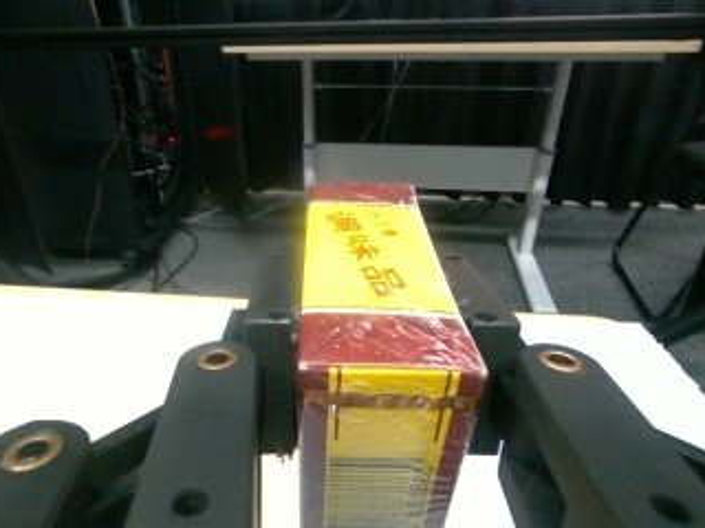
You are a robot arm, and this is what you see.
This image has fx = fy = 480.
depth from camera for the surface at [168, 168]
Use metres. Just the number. 1.88
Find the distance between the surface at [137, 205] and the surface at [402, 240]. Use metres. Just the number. 1.61
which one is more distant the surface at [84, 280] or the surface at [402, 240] surface at [84, 280]
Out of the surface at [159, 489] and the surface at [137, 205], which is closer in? surface at [159, 489]
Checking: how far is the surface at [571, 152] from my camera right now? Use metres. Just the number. 2.10
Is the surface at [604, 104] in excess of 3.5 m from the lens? no
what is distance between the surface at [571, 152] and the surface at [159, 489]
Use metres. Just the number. 2.31
